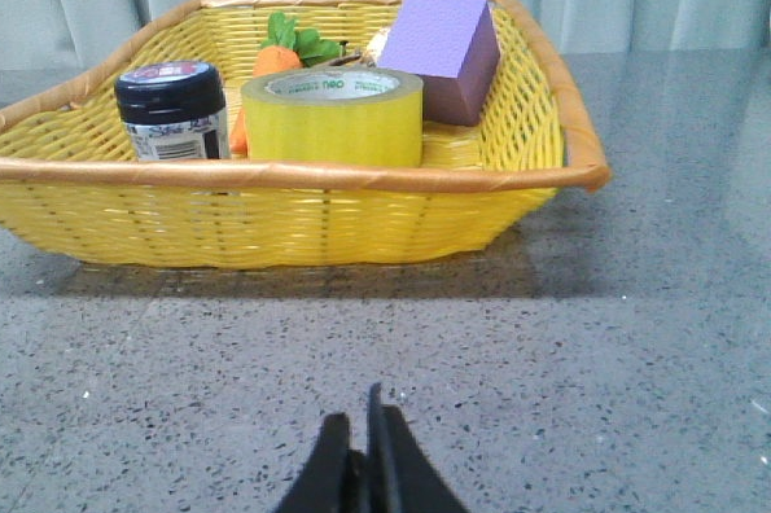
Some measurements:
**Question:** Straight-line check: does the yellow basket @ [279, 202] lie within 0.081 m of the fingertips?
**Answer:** no

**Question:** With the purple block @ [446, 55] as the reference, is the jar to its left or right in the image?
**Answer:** left

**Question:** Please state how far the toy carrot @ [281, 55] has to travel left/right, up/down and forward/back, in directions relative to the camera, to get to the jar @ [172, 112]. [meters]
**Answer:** 0.024 m to the left, 0.103 m down, 0.216 m back

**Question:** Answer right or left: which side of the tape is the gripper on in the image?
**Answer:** right

